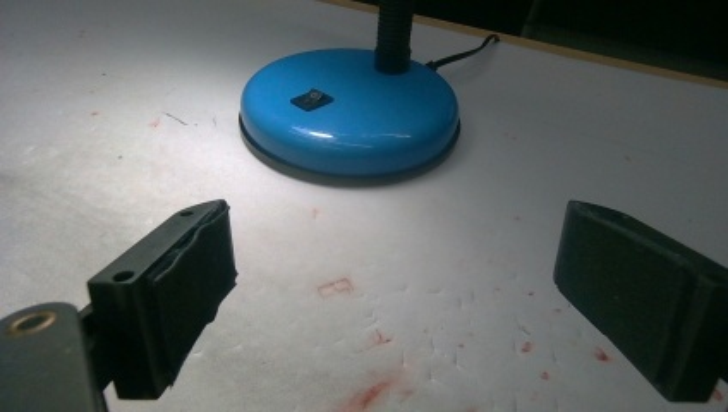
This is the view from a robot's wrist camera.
The spot at <285, 375> is how far from the camera in inches? 5.0 inches.
How far back from the lens is the spot at <550, 327> in inches? 5.7 inches.
I want to know how far the spot at <93, 117> is from the camera. Answer in inches. 9.4 inches.
Does the camera see the spot at <320, 191> at a greater distance than the spot at <661, 244>? Reply YES or NO. YES.
